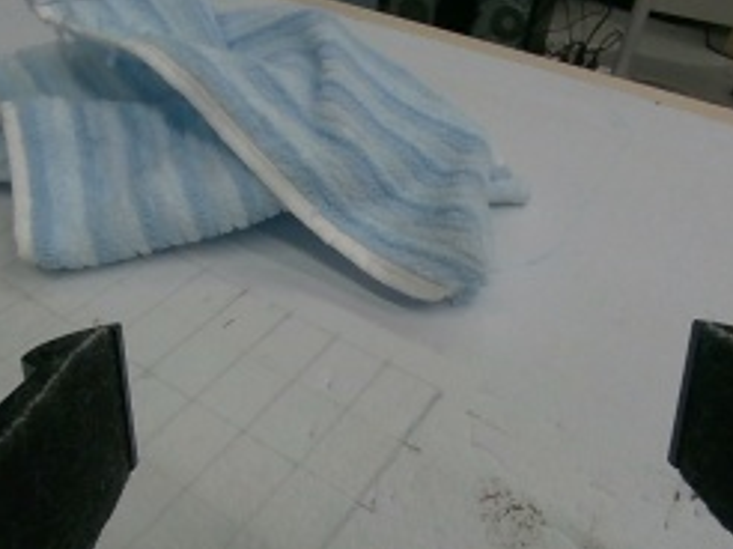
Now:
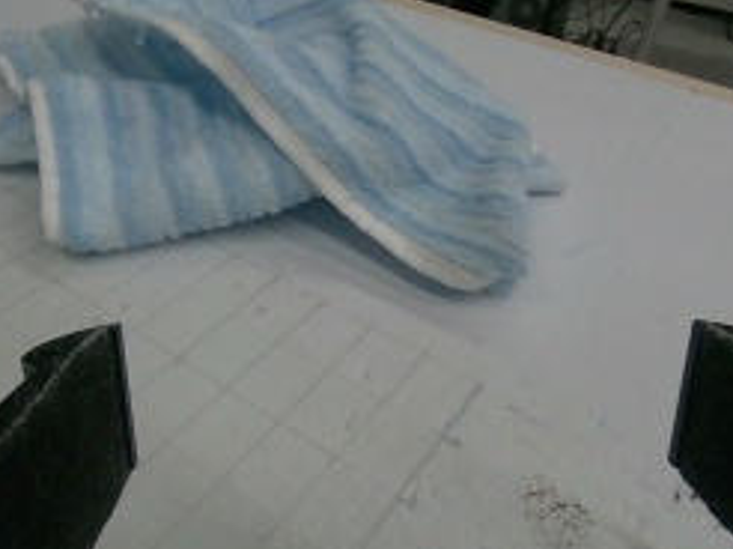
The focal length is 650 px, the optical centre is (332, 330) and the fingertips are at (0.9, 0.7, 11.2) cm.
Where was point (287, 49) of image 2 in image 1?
[253, 69]
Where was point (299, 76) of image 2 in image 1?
[265, 95]
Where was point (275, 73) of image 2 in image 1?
[241, 92]
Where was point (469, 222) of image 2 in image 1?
[430, 234]
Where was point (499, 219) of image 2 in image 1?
[457, 231]
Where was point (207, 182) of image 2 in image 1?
[176, 199]
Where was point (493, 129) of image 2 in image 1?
[454, 144]
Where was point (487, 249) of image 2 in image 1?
[447, 260]
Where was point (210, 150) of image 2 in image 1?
[179, 168]
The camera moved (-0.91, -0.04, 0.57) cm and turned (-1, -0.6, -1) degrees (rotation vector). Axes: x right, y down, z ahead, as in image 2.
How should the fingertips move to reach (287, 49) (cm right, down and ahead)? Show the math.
In image 1: (253, 69)
Lens distortion: small
Without the rotation = (253, 69) rotated by (1, 0.6, 1) degrees = (264, 55)
Disparity in x = 264 - 287 = -23 px
Pixels from centre = 264 - 332 = -68 px
Depth = (focal length * move right - pixels from centre * move ahead) / disparity = (650 * (-0.91) - (-68) * 0.57) / (-23) = (-591.5 - (-38.76)) / (-23) = -552.74 / (-23) = 24.0 cm
Right of the camera = (x - centre x) * depth / focal length = (287 - 332) * 24.0 / 650 = -1.7 cm
Down from the camera = (y - centre y) * depth / focal length = (49 - 330) * 24.0 / 650 = -10.4 cm
From the fingertips = (right, down, depth) - fingertips = (-1.7, -10.4, 24.0) - (0.9, 0.7, 11.2) = (-2.6, -11.1, 12.8) cm
Between the fingers? no
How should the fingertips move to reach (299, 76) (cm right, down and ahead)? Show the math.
In image 1: (265, 95)
Lens distortion: small
Without the rotation = (265, 95) rotated by (1, 0.6, 1) degrees = (276, 81)
Disparity in x = 276 - 299 = -23 px
Pixels from centre = 276 - 332 = -56 px
Depth = (focal length * move right - pixels from centre * move ahead) / disparity = (650 * (-0.91) - (-56) * 0.57) / (-23) = (-591.5 - (-31.92)) / (-23) = -559.58 / (-23) = 24.3 cm
Right of the camera = (x - centre x) * depth / focal length = (299 - 332) * 24.3 / 650 = -1.2 cm
Down from the camera = (y - centre y) * depth / focal length = (76 - 330) * 24.3 / 650 = -9.5 cm
From the fingertips = (right, down, depth) - fingertips = (-1.2, -9.5, 24.3) - (0.9, 0.7, 11.2) = (-2.1, -10.2, 13.1) cm
Between the fingers? no
